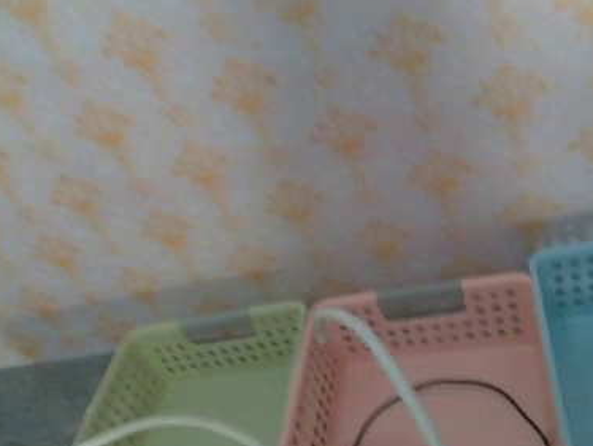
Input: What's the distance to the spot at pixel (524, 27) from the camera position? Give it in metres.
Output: 0.466 meters
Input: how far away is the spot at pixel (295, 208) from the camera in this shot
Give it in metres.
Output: 0.609 meters
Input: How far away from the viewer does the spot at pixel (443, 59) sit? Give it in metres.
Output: 0.492 meters
